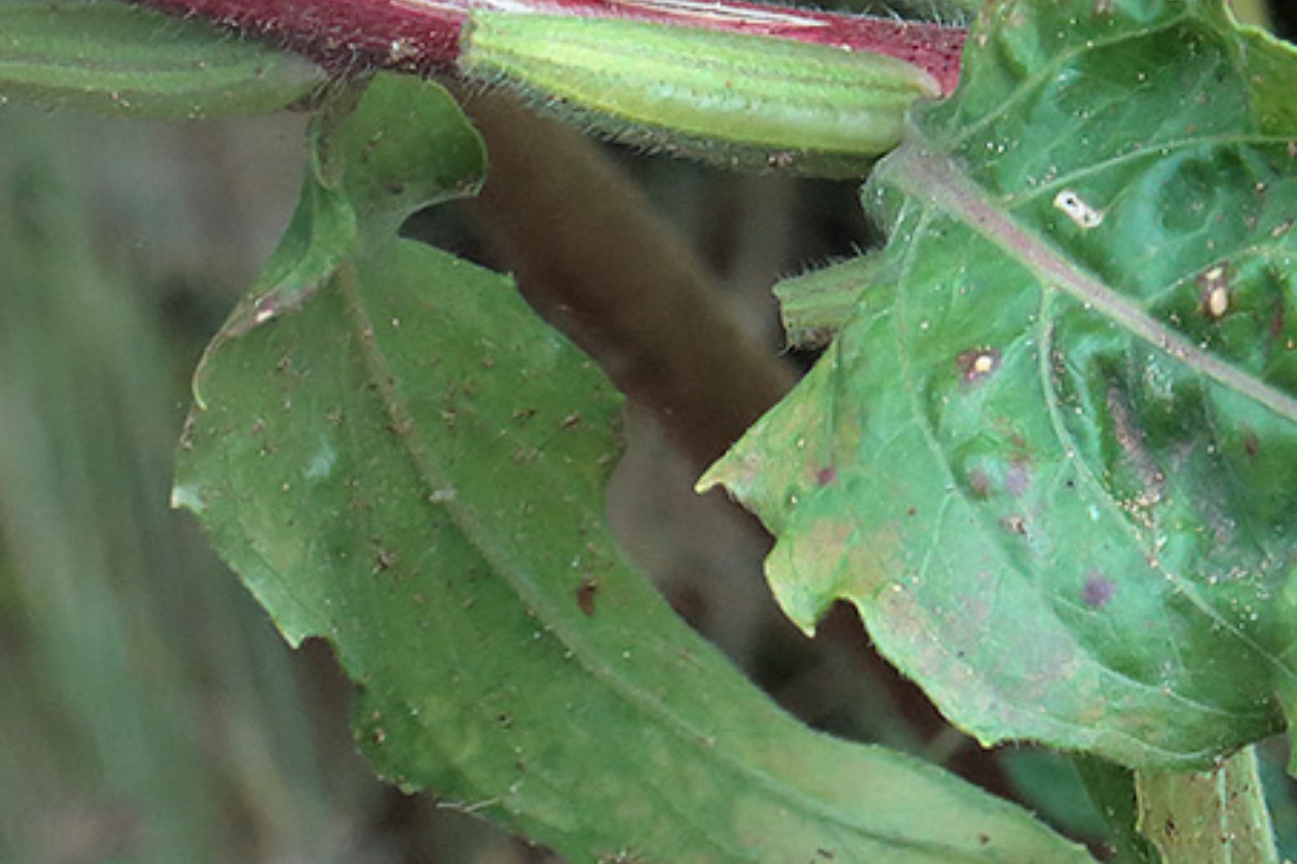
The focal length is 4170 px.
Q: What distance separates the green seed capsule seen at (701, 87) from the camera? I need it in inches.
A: 8.0 inches
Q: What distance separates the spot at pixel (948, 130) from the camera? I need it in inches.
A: 8.0 inches
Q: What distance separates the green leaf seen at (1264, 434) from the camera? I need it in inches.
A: 7.7 inches
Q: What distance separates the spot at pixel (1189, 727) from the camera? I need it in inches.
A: 7.6 inches
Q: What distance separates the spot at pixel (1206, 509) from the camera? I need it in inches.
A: 7.8 inches
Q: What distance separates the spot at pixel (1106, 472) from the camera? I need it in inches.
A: 7.8 inches
